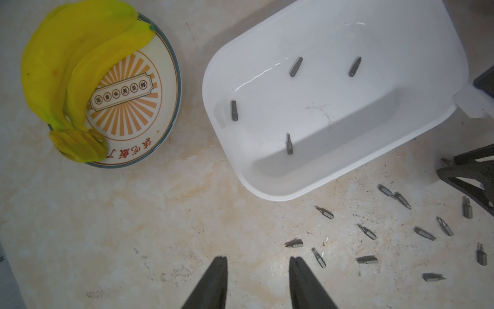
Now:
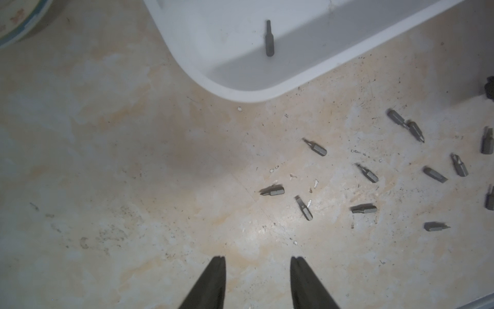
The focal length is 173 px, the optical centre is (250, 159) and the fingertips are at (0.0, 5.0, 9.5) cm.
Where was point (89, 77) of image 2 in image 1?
[177, 169]
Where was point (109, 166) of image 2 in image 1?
[184, 224]
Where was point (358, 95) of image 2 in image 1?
[354, 175]
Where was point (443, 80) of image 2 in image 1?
[420, 163]
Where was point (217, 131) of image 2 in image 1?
[255, 201]
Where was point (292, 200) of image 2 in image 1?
[309, 251]
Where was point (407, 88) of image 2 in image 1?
[392, 169]
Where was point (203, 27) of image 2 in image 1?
[247, 139]
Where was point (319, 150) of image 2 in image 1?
[327, 215]
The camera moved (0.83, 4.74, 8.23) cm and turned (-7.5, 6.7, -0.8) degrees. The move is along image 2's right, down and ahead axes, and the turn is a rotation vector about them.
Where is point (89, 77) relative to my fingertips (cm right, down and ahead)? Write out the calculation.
Match in image 1: (177, 169)
Lens distortion: small, but non-square pixels can throw off triangulation
Estimated depth ≈ 15.2 cm
Right of the camera ≈ -14.2 cm
Down from the camera ≈ -6.8 cm
From the fingertips = (right, down, depth) - fingertips = (-14.2, -6.8, 15.2) - (0.0, 5.0, 9.5) = (-14.2, -11.8, 5.7) cm
Is that point where the fingertips would close? no
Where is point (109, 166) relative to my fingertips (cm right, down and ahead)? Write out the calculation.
Match in image 1: (184, 224)
Lens distortion: small
Corrected for the turn = (184, 224) rotated by (7.5, -6.7, 0.8) degrees = (162, 201)
Parallax in x = 162 - 109 = 53 px
Pixels from centre = 162 - 250 = -88 px
Depth = (focal length * move right - pixels from centre * move ahead) / parallax = (173 * 0.83 - (-88) * 8.23) / 53 = (143.59 - (-724.24)) / 53 = 867.83 / 53 = 16.4 cm
Right of the camera = (x - centre x) * depth / focal length = (109 - 250) * 16.4 / 173 = -13.4 cm
Down from the camera = (y - centre y) * depth / focal length = (166 - 159) * 16.4 / 173 = 0.7 cm
From the fingertips = (right, down, depth) - fingertips = (-13.4, 0.7, 16.4) - (0.0, 5.0, 9.5) = (-13.4, -4.3, 6.9) cm
Is that point where the fingertips would close? no
